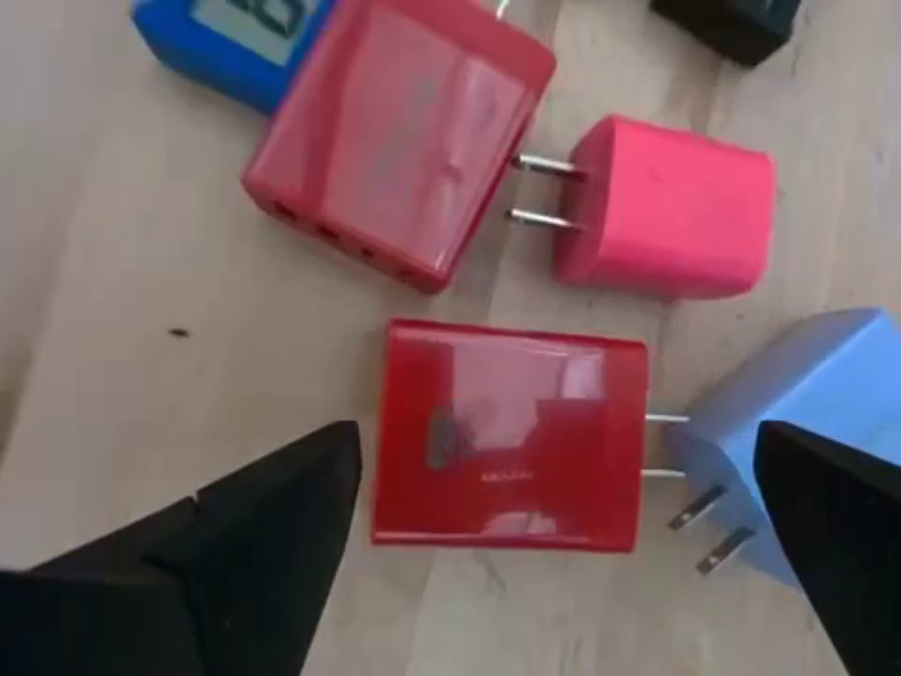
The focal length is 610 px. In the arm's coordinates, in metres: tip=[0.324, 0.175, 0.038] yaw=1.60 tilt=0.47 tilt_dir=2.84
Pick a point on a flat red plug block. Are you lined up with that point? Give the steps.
Flat red plug block: at (505, 436)
Spot straight below the gripper: (543, 439)
Offset right in the image: about -0.008 m
Offset up in the image: about 0.000 m
Image right, in the arm's axes = (cos(yaw), sin(yaw)) = (cos(1.60), sin(1.60)) = (-0.029, 1.000)
Image up, in the arm's axes = (-sin(yaw), cos(yaw)) = (-1.000, -0.029)
Move = offset right * image right + offset up * image up = -0.008 * (-0.029, 1.000) + 0.000 * (-1.000, -0.029) = (0.000, -0.008) m
New position = tip + move = (0.324, 0.175) + (0.000, -0.008) = (0.324, 0.167) m
Distance to move = sqrt(0.000^2 + (-0.008)^2) = 0.008 m
Lined up (within 0.02 m)? 0.008 < 0.02, so yes
